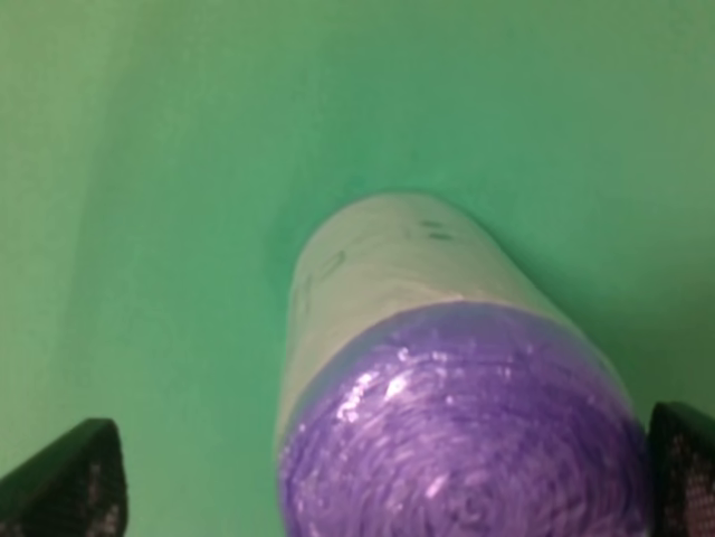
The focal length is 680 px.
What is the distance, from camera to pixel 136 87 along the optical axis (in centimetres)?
20.5

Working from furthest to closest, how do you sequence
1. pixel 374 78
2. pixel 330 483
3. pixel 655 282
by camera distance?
pixel 655 282 > pixel 374 78 > pixel 330 483

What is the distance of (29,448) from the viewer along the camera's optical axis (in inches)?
9.44

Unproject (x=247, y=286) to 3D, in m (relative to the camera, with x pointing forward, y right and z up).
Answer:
(0.226, -0.037, -0.006)

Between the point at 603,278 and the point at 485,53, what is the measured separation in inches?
3.37

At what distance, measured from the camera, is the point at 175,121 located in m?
0.209

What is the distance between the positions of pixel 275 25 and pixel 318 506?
146mm

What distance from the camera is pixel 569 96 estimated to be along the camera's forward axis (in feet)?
0.702

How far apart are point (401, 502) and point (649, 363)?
167 millimetres

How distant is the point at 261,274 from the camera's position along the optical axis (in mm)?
226

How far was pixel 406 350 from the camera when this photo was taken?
4.21 inches

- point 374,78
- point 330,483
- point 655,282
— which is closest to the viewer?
point 330,483

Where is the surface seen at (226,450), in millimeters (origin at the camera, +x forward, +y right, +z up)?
(245, -48, -65)

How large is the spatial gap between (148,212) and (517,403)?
0.149 meters

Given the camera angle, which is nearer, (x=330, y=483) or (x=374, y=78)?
(x=330, y=483)

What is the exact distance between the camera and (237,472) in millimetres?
248

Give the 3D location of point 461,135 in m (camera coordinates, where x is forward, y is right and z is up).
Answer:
(0.216, 0.032, 0.042)

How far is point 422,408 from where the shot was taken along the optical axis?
106 mm

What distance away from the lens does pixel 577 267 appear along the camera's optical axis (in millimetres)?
231

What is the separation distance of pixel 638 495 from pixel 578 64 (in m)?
0.142

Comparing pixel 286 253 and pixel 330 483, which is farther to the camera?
pixel 286 253

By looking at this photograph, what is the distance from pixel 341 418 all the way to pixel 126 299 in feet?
0.460

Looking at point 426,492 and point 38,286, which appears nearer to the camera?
point 426,492
